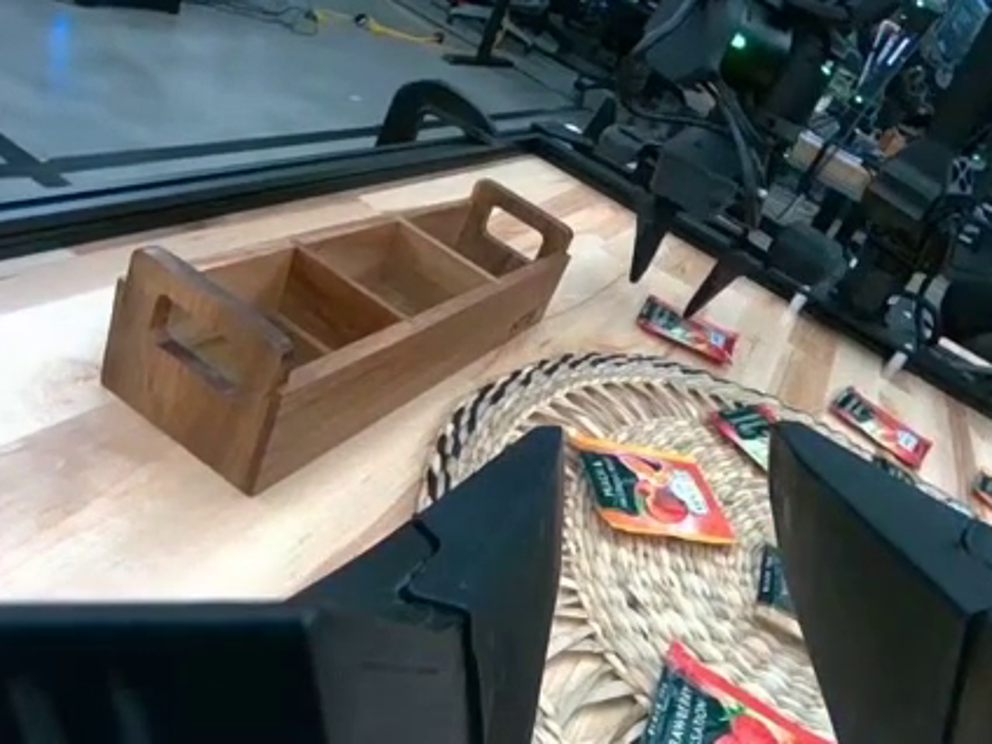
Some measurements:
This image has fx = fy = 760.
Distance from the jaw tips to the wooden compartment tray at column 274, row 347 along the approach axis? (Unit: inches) about 5.5 inches
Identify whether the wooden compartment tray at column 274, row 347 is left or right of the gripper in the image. left
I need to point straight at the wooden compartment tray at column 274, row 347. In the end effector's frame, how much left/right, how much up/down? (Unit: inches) left 4.8 inches / down 1.4 inches
